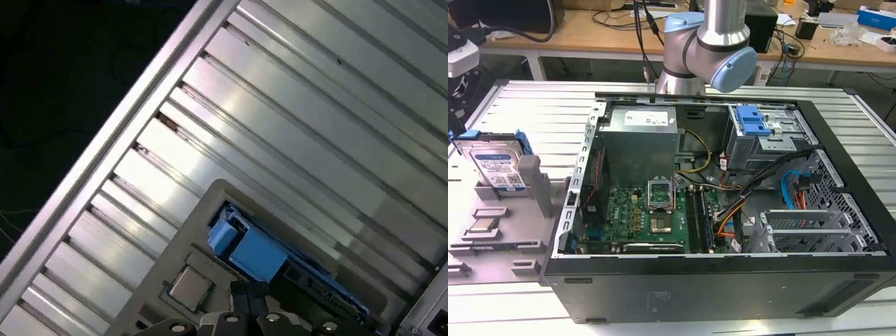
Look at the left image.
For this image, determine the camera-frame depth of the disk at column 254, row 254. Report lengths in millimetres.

181 mm

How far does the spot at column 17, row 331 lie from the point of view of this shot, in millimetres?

333 mm

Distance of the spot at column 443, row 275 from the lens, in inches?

12.9 in

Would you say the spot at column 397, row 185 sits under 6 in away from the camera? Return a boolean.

false

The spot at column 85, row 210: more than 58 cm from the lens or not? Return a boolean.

false

